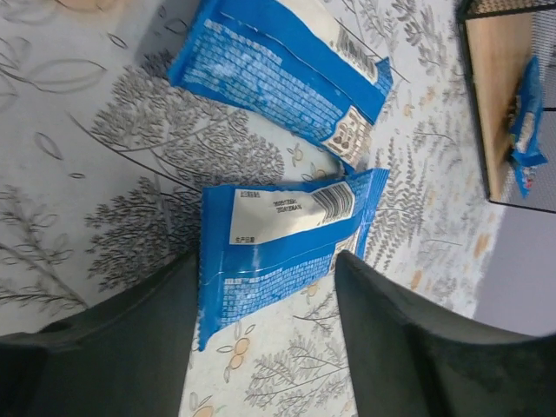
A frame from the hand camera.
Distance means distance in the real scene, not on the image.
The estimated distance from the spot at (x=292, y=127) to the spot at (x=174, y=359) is 9.9 cm.
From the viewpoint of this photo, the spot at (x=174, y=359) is 10.7 cm away.
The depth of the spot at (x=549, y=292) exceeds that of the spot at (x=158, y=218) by 49.6 cm.
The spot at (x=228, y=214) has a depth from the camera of 13.7 cm.
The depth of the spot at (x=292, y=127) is 15.8 cm.
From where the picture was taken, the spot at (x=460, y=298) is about 52.3 cm away.
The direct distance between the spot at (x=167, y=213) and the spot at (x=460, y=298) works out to 50.0 cm.
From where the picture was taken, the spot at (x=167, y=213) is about 13.6 cm away.
